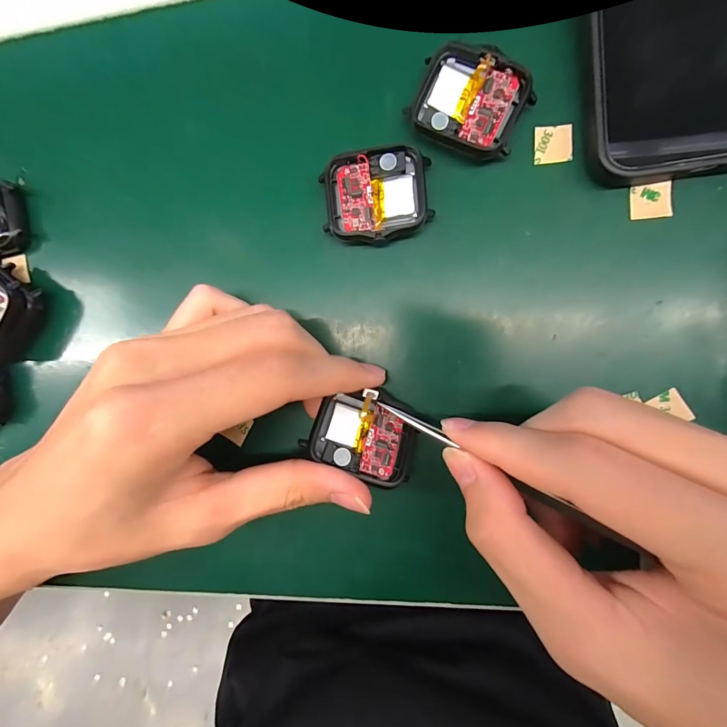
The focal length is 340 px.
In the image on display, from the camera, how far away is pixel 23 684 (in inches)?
43.17

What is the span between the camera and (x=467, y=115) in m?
0.143

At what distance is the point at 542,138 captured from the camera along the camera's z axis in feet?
0.476

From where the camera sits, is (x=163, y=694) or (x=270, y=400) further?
(x=163, y=694)

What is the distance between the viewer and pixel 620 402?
0.104 m

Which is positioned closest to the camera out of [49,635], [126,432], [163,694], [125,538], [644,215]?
[126,432]

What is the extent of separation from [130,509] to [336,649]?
0.254 metres

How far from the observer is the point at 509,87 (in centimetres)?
13.9

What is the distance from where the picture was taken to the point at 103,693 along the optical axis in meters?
1.046

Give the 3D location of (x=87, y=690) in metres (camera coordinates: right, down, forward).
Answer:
(-0.862, 1.021, 1.046)

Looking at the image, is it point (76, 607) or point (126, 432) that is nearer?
point (126, 432)

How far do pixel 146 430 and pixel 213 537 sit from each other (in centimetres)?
5.5

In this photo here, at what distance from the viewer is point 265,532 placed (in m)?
0.173

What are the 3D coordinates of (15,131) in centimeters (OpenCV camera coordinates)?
(-19.4, -13.0, 18.7)

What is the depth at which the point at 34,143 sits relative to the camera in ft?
0.610

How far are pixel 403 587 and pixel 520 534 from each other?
0.277 feet

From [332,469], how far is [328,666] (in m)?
0.237

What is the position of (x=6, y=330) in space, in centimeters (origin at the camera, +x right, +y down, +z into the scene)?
(-17.9, -1.6, 16.8)

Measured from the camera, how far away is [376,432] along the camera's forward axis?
0.483 feet

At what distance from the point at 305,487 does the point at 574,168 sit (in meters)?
0.174

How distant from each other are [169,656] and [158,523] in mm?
1312

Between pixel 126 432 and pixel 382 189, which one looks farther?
pixel 382 189

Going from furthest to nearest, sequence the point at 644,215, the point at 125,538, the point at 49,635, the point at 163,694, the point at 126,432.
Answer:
the point at 49,635
the point at 163,694
the point at 644,215
the point at 125,538
the point at 126,432
